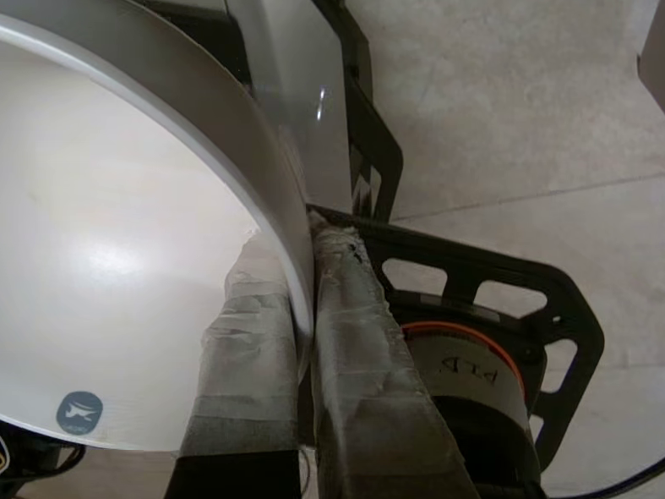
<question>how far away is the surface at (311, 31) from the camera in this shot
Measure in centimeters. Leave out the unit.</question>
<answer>50.3</answer>
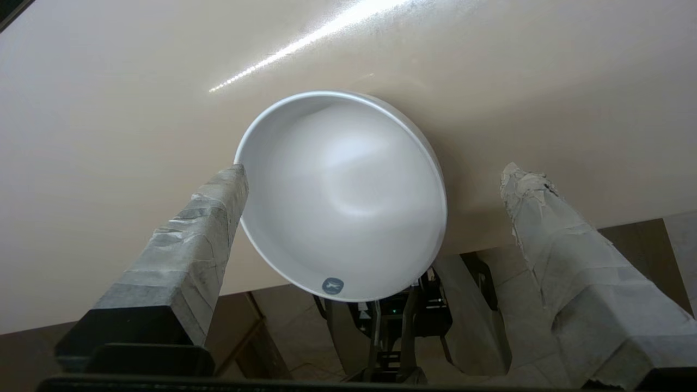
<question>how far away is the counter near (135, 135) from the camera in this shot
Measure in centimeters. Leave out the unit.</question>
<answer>27.3</answer>
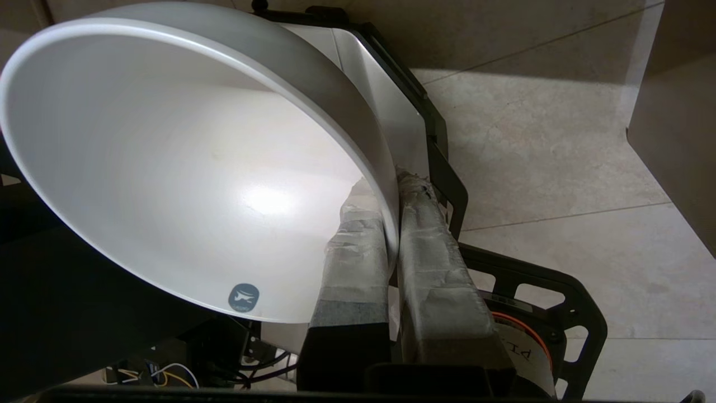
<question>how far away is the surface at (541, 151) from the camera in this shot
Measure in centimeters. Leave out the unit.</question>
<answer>70.1</answer>
